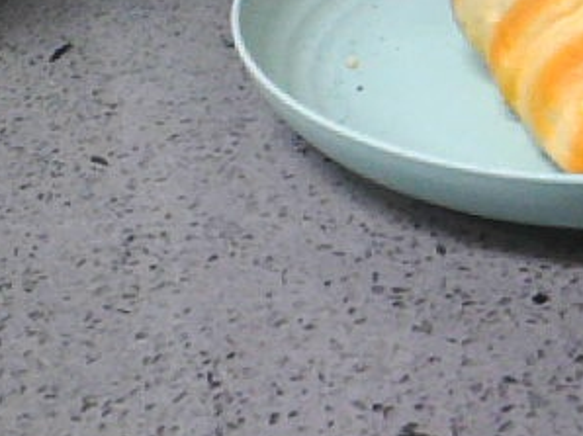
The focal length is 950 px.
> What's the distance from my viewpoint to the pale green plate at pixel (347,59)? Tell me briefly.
Roughly 289 mm from the viewpoint.
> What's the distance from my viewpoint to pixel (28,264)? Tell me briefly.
Roughly 233 mm from the viewpoint.
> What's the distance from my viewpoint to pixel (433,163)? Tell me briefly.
Roughly 198 mm from the viewpoint.
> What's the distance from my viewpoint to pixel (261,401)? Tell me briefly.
Roughly 185 mm from the viewpoint.
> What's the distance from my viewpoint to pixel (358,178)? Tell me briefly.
Roughly 243 mm from the viewpoint.
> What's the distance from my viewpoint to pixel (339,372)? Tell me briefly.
Roughly 188 mm from the viewpoint.
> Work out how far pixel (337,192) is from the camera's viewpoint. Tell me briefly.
240 mm, roughly.
